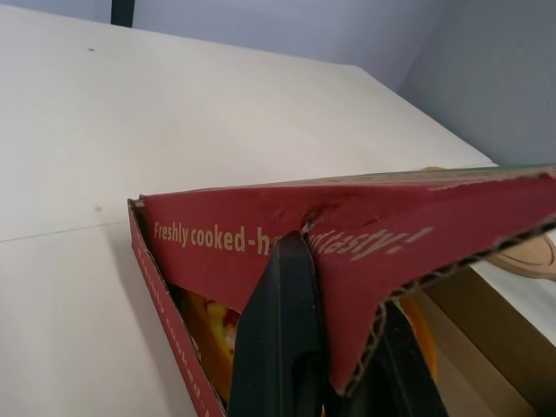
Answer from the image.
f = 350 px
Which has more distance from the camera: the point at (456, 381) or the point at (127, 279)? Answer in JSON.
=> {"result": "point at (456, 381)"}
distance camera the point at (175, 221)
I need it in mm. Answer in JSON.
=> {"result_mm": 166}
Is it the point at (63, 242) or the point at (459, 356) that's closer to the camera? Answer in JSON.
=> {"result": "point at (63, 242)"}
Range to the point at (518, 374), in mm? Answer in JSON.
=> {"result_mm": 249}
